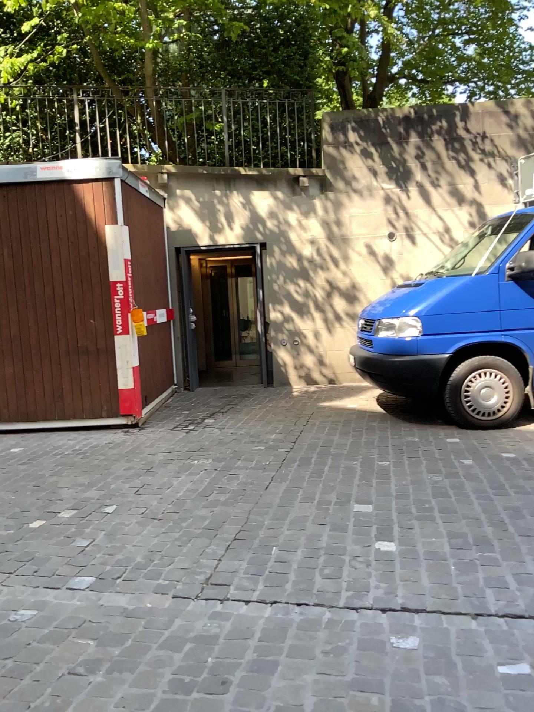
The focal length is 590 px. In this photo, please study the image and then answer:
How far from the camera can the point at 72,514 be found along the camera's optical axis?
3361 mm

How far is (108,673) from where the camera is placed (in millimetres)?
1857

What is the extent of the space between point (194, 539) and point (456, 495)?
1.50m

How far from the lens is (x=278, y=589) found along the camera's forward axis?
7.86 feet

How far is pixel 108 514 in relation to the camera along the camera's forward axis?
3.33 meters

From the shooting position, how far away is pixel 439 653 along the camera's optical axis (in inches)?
75.2

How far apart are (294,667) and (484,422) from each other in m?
3.53

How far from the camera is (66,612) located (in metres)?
2.29

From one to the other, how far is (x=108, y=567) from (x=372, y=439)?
8.29 feet

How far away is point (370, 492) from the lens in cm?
348

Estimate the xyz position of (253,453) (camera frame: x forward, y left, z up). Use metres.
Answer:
(4.44, 0.11, -0.75)

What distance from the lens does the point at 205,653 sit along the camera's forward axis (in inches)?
76.8

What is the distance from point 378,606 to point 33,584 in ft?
4.83

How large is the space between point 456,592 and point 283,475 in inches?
66.9

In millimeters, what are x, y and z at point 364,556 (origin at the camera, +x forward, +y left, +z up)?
(2662, -434, -913)

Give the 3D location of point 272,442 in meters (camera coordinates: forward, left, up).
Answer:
(4.72, -0.04, -0.71)

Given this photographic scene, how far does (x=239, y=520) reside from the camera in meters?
3.16
